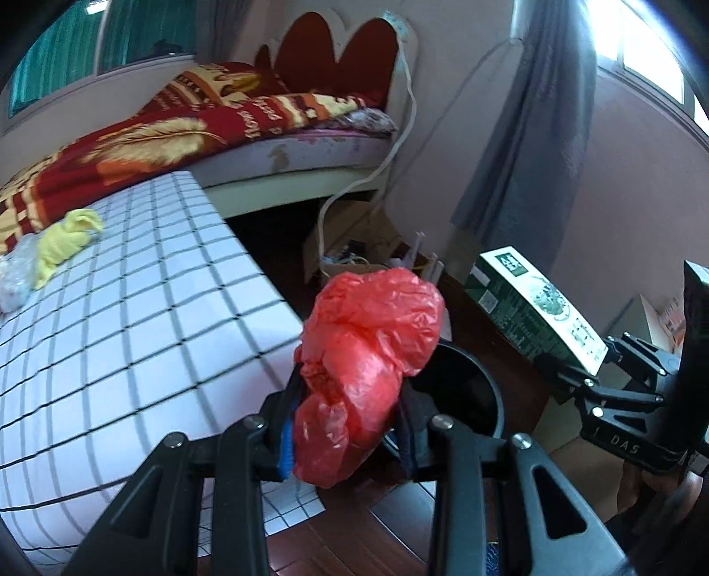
less depth (the checked table at pixel column 132, row 318 vs the black bin at pixel column 470, row 390) = the checked table
the crumpled red plastic bag at pixel column 368, row 355_width = 4.3 centimetres
measured distance the crumpled red plastic bag at pixel column 368, row 355 to the checked table at pixel column 132, row 318 = 19.6 centimetres
viewer distance to the crumpled red plastic bag at pixel column 368, row 355 = 9.4 centimetres
